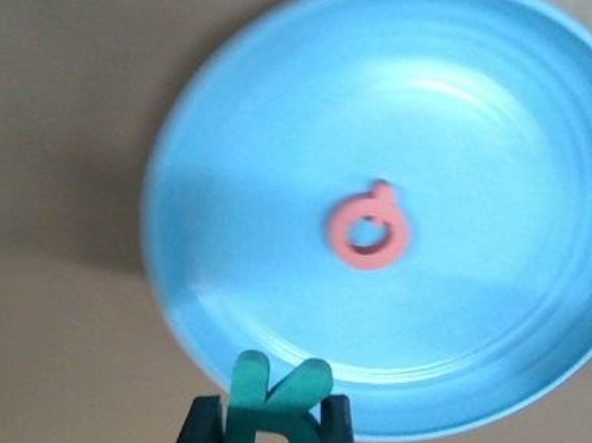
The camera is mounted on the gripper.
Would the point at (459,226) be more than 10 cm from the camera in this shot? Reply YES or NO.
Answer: YES
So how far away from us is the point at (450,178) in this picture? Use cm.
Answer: The distance between the lens and the point at (450,178) is 24.0 cm.
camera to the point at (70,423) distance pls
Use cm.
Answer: The z-distance from the camera to the point at (70,423) is 29.9 cm.
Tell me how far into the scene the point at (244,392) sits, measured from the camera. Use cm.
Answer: The estimated depth of the point at (244,392) from the camera is 14.7 cm.
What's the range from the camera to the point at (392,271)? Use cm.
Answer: Relative to the camera, the point at (392,271) sits at a depth of 25.7 cm.
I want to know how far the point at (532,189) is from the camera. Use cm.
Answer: The range from the camera to the point at (532,189) is 24.2 cm.
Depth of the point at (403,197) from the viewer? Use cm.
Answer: The estimated depth of the point at (403,197) from the camera is 24.3 cm.
